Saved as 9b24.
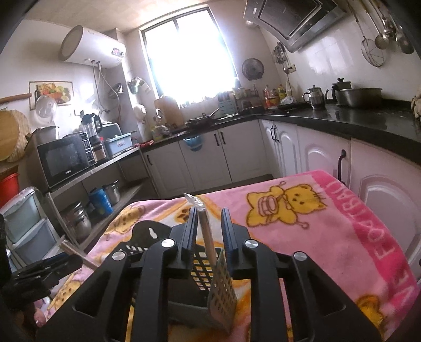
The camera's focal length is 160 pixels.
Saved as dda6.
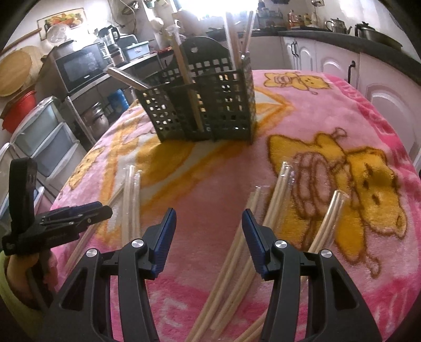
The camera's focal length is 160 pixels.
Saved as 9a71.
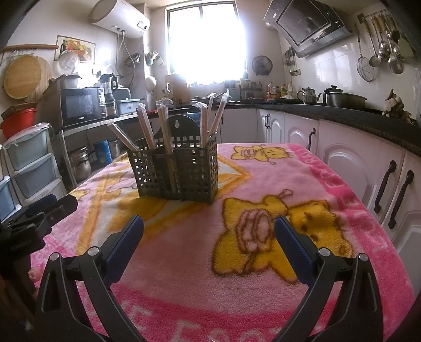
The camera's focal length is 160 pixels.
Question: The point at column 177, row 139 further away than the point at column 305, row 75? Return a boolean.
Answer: False

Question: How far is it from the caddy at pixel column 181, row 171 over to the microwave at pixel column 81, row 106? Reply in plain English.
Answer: About 1073 mm, straight-line.

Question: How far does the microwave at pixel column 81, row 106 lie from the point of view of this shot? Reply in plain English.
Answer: It's roughly 785 mm from the lens.

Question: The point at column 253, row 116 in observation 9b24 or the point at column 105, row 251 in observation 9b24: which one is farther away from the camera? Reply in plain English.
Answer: That would be the point at column 253, row 116 in observation 9b24.

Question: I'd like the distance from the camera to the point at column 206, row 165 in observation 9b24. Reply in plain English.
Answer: The camera is 1647 mm from the point at column 206, row 165 in observation 9b24.

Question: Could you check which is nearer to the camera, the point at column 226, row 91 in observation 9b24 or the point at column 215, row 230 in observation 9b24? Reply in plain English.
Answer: the point at column 215, row 230 in observation 9b24

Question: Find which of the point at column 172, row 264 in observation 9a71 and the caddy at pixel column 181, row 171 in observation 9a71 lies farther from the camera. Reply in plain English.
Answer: Farther: the caddy at pixel column 181, row 171 in observation 9a71

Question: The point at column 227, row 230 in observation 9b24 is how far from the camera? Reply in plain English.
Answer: Close to 93 mm.

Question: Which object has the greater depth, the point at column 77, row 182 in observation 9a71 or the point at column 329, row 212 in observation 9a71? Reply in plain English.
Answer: The point at column 77, row 182 in observation 9a71 is more distant.

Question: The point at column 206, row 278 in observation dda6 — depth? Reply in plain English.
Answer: Its depth is about 122 mm.

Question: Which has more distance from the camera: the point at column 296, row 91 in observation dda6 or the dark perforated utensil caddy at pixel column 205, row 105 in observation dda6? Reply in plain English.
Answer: It's the point at column 296, row 91 in observation dda6.

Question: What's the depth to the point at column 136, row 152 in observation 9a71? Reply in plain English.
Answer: Its depth is about 304 mm.

